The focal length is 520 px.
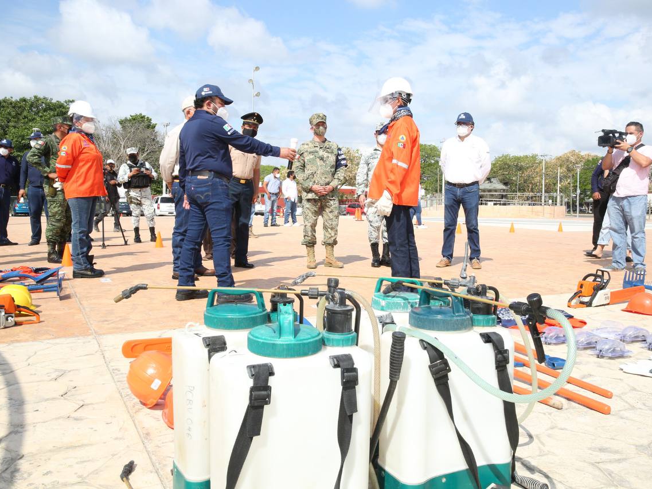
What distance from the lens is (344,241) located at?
12.5 metres

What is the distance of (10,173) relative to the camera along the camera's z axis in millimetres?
10587

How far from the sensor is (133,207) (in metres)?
12.2

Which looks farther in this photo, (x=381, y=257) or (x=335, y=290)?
(x=381, y=257)

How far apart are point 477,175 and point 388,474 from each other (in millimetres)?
6461

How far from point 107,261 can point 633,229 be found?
770 cm

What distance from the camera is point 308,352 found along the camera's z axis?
158 cm

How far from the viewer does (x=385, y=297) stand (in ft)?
7.50

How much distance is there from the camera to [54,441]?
7.48 ft

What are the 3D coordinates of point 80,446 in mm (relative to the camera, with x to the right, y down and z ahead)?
(-1052, 865, 2247)

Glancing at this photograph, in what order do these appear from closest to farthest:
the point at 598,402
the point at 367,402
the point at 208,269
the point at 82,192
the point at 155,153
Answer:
the point at 367,402 → the point at 598,402 → the point at 82,192 → the point at 208,269 → the point at 155,153

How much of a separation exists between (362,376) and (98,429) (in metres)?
1.49

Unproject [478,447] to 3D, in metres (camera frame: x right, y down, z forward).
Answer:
(0.54, 0.71, 1.82)

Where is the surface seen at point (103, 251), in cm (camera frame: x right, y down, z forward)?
(-410, 14, 966)

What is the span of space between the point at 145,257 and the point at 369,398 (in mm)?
7780

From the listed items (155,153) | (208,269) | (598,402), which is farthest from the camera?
(155,153)

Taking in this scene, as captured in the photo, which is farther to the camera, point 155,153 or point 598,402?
point 155,153

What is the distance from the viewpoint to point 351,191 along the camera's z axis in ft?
215

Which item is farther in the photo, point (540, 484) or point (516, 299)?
point (516, 299)

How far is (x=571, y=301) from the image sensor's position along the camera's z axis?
5.10m

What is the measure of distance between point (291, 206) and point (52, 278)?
45.6 feet

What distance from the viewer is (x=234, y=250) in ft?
25.5

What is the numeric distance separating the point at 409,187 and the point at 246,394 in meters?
3.33
